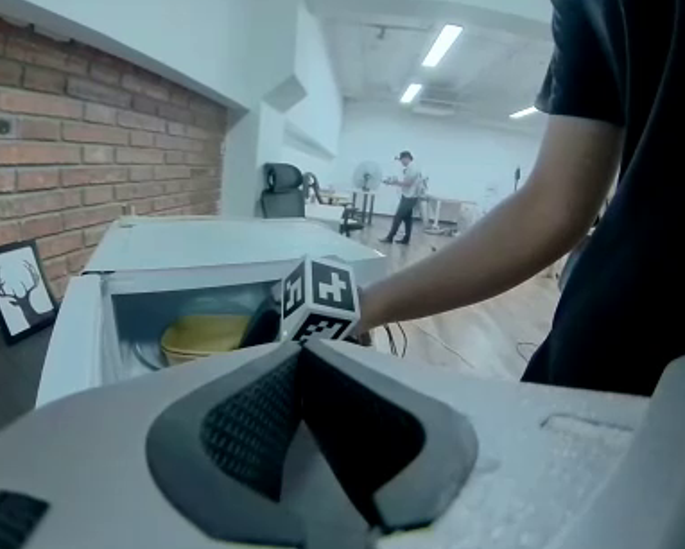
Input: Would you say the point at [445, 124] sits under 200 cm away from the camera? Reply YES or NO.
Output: NO
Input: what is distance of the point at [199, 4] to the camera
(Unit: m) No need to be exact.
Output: The camera is 0.52 m from the point at [199, 4].
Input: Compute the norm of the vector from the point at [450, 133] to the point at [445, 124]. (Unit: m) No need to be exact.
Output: Best guess: 0.18 m.
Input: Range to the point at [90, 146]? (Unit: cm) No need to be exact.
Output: Looks like 48 cm.
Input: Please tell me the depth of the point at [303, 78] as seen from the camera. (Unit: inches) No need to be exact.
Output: It's roughly 48 in from the lens.
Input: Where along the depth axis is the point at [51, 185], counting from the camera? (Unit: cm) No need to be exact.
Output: I'd estimate 41 cm.
